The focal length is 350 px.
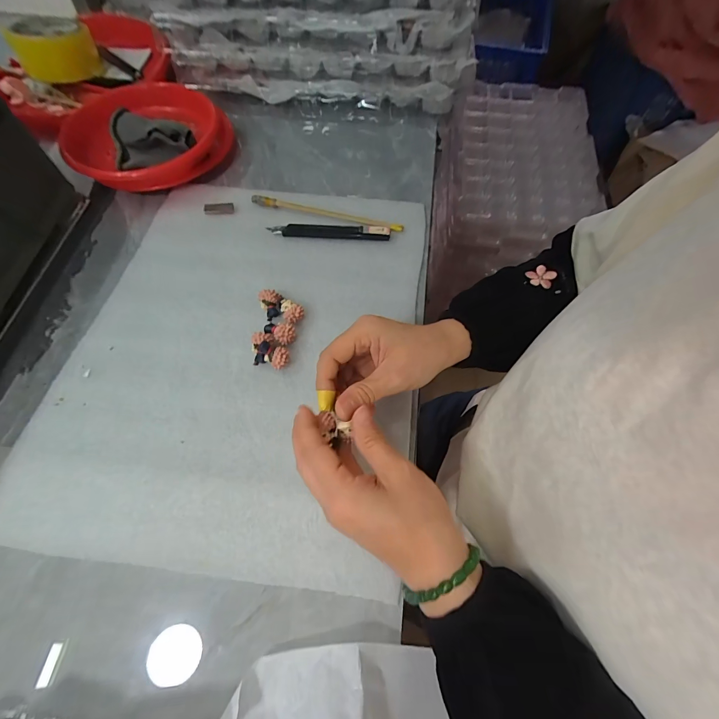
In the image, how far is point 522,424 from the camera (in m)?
0.262

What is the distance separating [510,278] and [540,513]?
20.3 centimetres

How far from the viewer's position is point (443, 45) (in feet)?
1.398

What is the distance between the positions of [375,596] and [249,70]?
2.033 feet

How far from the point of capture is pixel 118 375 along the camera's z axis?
1.065ft

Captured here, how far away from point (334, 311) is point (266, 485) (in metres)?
0.177

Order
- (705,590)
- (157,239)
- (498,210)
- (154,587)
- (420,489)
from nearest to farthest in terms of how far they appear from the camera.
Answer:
1. (705,590)
2. (420,489)
3. (154,587)
4. (157,239)
5. (498,210)

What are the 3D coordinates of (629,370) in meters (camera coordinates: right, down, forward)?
(0.151, 0.006, 0.193)

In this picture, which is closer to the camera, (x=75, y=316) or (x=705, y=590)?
(x=705, y=590)

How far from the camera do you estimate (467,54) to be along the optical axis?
0.433 m

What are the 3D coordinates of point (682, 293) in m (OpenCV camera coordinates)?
(0.167, -0.034, 0.178)

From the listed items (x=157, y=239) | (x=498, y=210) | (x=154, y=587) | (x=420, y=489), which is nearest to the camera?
(x=420, y=489)

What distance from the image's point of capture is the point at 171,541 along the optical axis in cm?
26.7

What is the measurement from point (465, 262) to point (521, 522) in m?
0.570

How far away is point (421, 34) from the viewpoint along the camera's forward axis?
41.6cm

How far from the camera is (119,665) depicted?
0.240 metres

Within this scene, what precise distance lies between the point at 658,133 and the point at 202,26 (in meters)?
1.834

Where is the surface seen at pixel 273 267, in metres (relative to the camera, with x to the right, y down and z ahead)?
(-0.094, -0.101, 0.380)

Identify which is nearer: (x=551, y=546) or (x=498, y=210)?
(x=551, y=546)

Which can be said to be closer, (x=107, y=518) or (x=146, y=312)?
(x=107, y=518)

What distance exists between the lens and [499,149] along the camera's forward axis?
68.9 centimetres

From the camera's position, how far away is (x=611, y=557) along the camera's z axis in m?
0.172
